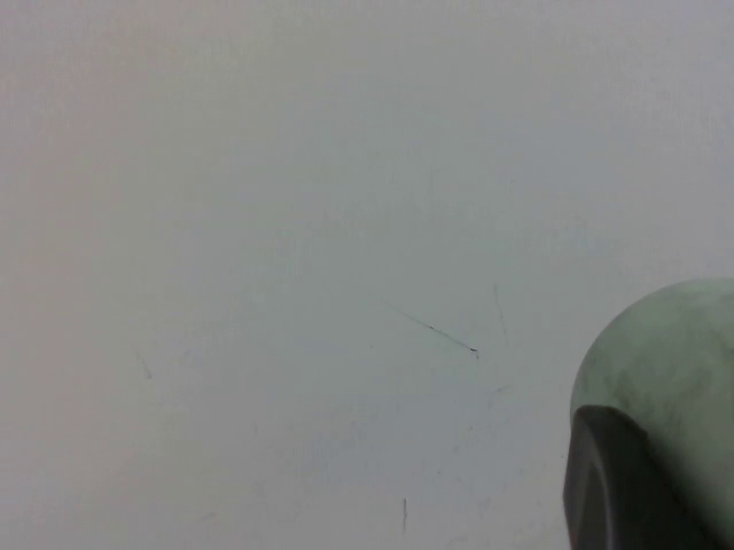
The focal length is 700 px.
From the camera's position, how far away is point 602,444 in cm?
9.9

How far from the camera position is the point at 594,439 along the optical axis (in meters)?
0.103
